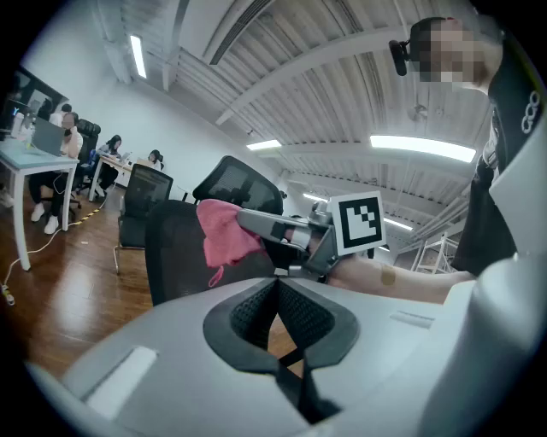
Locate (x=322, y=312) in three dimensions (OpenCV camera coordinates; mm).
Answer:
(27, 56, 61)

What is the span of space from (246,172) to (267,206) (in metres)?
0.153

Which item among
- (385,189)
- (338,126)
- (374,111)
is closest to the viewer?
(374,111)

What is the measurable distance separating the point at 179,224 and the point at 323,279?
13.31 inches

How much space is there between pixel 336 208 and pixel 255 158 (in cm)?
438.0

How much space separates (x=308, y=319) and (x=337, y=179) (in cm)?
404.7

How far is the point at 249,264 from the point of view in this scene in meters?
0.448

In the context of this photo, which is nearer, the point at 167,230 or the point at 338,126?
the point at 167,230

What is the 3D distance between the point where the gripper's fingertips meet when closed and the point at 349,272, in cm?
8.8

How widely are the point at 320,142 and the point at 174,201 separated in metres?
2.972

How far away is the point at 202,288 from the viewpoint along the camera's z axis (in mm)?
310

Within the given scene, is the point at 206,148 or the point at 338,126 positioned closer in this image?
the point at 338,126

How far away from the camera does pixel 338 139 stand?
7.016 ft

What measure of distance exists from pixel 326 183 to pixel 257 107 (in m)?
2.785

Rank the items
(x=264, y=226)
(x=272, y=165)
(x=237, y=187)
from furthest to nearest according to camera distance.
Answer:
(x=272, y=165)
(x=237, y=187)
(x=264, y=226)

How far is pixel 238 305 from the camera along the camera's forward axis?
64mm

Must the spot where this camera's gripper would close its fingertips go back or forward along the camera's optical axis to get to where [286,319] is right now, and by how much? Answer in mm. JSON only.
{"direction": "back", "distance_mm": 21}

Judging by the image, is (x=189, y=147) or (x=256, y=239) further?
(x=189, y=147)

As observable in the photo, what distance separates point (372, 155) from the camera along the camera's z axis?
173.1 centimetres

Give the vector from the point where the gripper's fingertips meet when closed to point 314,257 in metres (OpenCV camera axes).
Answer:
(0.034, -0.007, 0.024)

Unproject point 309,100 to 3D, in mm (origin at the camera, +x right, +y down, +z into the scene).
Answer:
(538, -1792, 1576)

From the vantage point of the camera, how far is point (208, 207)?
193mm

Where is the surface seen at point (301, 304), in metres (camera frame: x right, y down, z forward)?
(0.018, 0.061, 0.077)

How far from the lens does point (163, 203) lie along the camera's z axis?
250 mm

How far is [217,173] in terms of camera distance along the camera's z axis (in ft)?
1.037

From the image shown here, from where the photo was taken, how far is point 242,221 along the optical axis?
0.179 metres

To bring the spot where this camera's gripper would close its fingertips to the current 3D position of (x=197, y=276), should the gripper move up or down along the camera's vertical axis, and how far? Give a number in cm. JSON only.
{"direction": "down", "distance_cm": 12.0}
